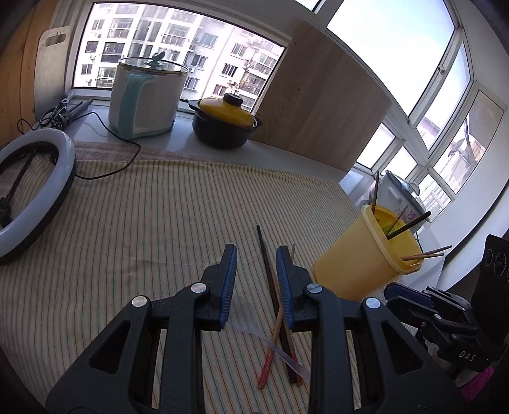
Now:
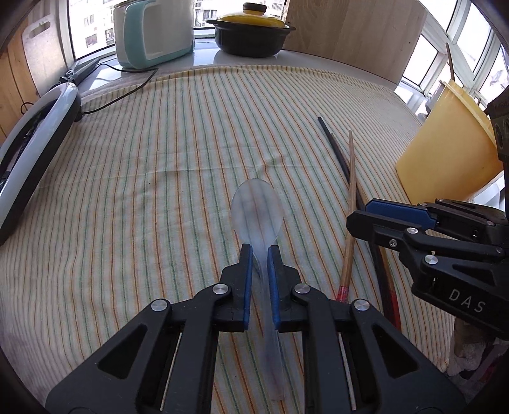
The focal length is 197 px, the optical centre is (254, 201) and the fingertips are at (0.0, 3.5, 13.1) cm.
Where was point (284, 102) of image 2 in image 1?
[233, 207]
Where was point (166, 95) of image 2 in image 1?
[144, 183]
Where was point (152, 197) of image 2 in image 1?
[134, 277]
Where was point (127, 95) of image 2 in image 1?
[113, 173]
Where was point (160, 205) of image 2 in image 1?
[140, 285]
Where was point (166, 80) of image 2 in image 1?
[145, 166]
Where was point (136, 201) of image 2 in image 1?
[123, 277]
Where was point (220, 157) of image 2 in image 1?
[181, 256]
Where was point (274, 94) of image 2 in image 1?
[227, 198]
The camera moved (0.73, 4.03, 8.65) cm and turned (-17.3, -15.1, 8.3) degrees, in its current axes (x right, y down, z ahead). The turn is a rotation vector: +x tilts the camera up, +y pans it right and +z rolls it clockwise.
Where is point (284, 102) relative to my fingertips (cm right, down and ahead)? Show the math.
In image 1: (233, 207)
Lens distortion: too large to triangulate
Estimated depth ≈ 23.1 cm
Right of the camera ≈ 3.8 cm
Down from the camera ≈ -12.8 cm
From the fingertips = (right, down, depth) − fingertips = (3.8, -12.8, 23.1) − (0.0, 3.5, 13.1) = (3.8, -16.3, 10.0) cm
Would the fingertips close on that exact spot? no
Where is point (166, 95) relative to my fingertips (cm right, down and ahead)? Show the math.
In image 1: (144, 183)
Lens distortion: too large to triangulate
Estimated depth ≈ 20.7 cm
Right of the camera ≈ -11.3 cm
Down from the camera ≈ -13.6 cm
From the fingertips = (right, down, depth) − fingertips = (-11.3, -13.6, 20.7) − (0.0, 3.5, 13.1) = (-11.3, -17.1, 7.6) cm
Would the fingertips close on that exact spot? no
